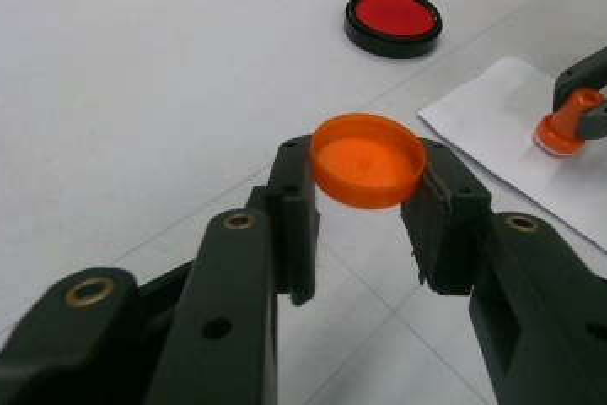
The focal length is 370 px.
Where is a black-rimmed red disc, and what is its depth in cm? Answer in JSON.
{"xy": [393, 27], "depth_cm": 24.6}
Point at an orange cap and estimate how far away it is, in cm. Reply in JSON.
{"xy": [557, 140], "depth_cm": 20.3}
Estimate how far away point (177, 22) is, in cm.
24.9
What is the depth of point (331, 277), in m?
0.156
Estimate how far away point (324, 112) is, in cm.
21.3
